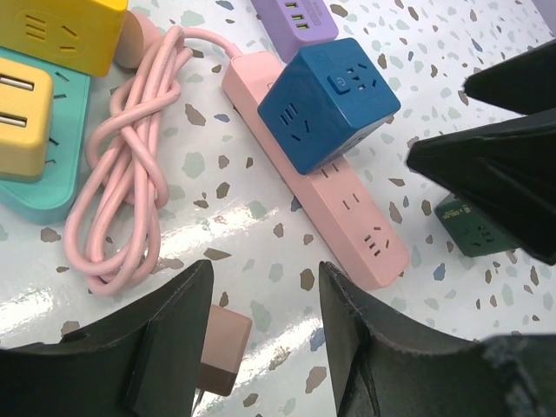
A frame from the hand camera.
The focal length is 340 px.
### Does a push to the left in the image carry the dark green cube adapter at x=478, y=238 toward or away from the teal plastic power strip at x=43, y=201?
toward

### After a quarter turn clockwise of the image, which of the blue cube-shaped plastic socket adapter at x=328, y=99 or the dark green cube adapter at x=478, y=238 lies closer to the right edge?
the blue cube-shaped plastic socket adapter

### If this photo were printed mirror-reversed across a two-page spread, which page would the dark green cube adapter at x=478, y=238 be on, right or left?
left

### When shrinking the frame from the left edge only, which survives the crop longest, the teal plastic power strip at x=43, y=201 or the blue cube-shaped plastic socket adapter at x=328, y=99?
the blue cube-shaped plastic socket adapter

### If the image were displayed upside down on a monitor, which of the teal plastic power strip at x=43, y=201 or the blue cube-shaped plastic socket adapter at x=328, y=99 would a viewer see further up the screen?
the teal plastic power strip

